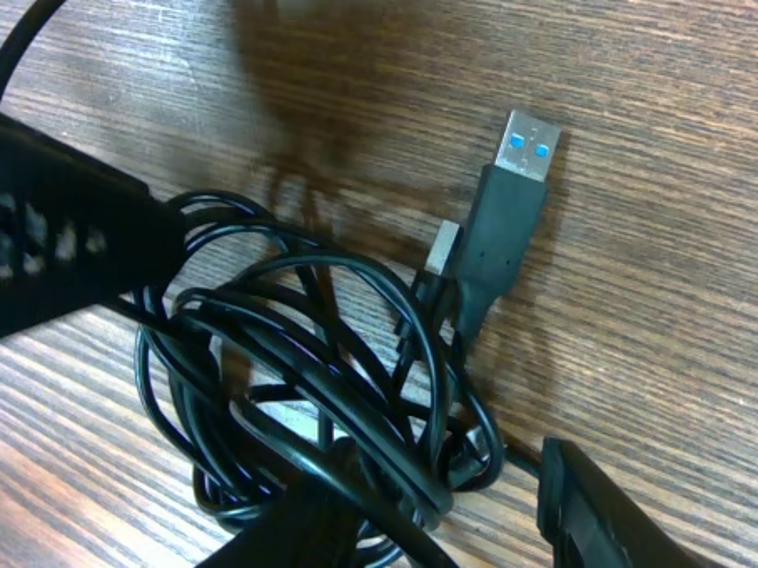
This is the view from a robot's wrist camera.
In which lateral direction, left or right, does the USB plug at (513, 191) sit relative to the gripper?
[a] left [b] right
b
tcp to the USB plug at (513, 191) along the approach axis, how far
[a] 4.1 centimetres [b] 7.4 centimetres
a
